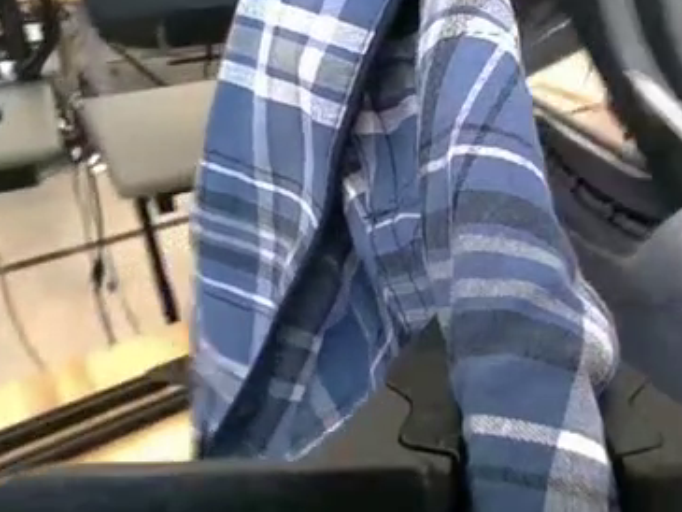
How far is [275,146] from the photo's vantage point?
0.148 metres

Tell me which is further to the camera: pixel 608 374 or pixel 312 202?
pixel 312 202

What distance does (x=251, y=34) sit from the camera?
0.497 feet

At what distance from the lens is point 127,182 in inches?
32.61

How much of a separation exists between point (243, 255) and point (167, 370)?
2.362 ft

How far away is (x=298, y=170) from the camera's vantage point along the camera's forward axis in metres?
0.143

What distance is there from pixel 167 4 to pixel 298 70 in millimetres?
969

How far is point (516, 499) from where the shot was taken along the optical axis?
0.060 m

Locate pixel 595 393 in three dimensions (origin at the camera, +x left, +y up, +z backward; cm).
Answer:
(-3.0, -1.6, -6.9)

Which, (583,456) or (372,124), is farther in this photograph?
(372,124)

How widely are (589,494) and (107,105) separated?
1152 millimetres

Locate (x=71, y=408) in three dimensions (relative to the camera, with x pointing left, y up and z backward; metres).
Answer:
(0.322, -0.185, -0.802)

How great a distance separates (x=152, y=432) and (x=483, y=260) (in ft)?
2.442

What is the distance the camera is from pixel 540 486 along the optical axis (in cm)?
6.0

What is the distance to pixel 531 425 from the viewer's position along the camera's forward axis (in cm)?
6.4

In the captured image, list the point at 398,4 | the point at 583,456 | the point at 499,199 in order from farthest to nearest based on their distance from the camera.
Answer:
the point at 398,4 → the point at 499,199 → the point at 583,456

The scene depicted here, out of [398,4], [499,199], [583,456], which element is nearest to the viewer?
[583,456]

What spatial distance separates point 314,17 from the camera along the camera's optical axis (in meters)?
0.137

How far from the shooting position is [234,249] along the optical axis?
6.32 inches

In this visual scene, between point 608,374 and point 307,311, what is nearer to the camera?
point 608,374

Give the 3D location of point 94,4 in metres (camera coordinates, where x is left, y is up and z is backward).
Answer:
(0.368, 0.382, -0.963)

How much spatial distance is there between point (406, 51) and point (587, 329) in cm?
7.7

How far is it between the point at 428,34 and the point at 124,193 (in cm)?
78.4
